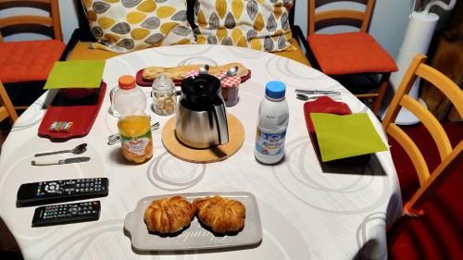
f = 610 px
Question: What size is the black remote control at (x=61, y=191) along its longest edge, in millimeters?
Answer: Around 245mm.

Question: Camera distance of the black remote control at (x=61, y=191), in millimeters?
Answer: Around 1619mm.

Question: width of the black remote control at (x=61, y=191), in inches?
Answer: Around 2.3in.

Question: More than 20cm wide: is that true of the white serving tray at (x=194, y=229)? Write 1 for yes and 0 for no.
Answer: 0

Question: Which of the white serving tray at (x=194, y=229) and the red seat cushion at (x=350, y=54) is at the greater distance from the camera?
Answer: The red seat cushion.

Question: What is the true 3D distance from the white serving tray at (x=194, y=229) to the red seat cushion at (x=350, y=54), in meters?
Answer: Around 1.437m.

